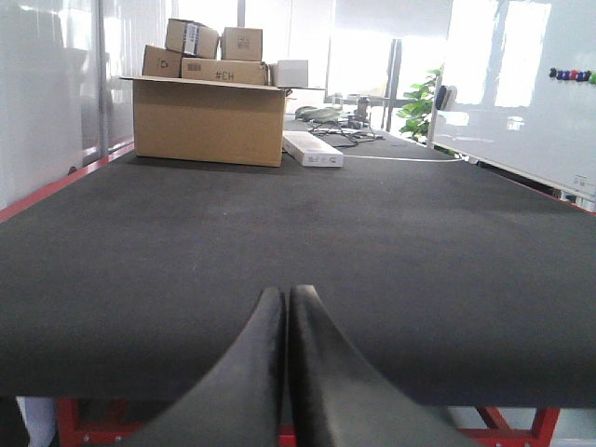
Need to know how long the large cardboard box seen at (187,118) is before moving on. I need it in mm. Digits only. 440
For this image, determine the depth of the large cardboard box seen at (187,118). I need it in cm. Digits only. 137.6
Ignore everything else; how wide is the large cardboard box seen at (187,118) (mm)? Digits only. 235
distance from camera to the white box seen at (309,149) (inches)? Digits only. 60.8
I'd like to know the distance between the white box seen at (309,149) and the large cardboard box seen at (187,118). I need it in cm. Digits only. 41.6
